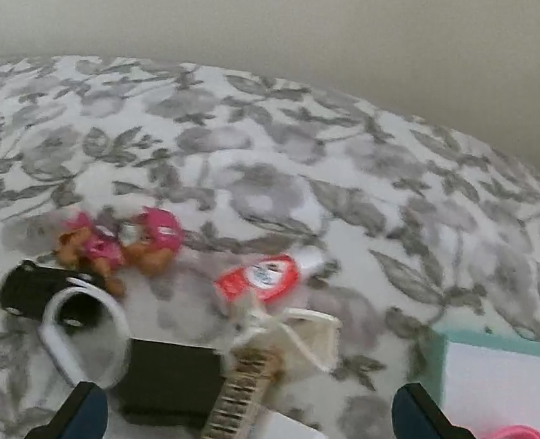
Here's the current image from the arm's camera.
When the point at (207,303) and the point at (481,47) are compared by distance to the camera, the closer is the point at (207,303).
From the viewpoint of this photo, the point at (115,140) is 34 centimeters away.
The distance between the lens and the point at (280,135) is 36 centimeters.
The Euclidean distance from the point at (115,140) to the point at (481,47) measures 41 centimeters.
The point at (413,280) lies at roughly 26 centimeters from the camera.
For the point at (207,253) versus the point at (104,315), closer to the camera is the point at (104,315).
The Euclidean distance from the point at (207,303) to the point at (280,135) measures 19 centimeters.
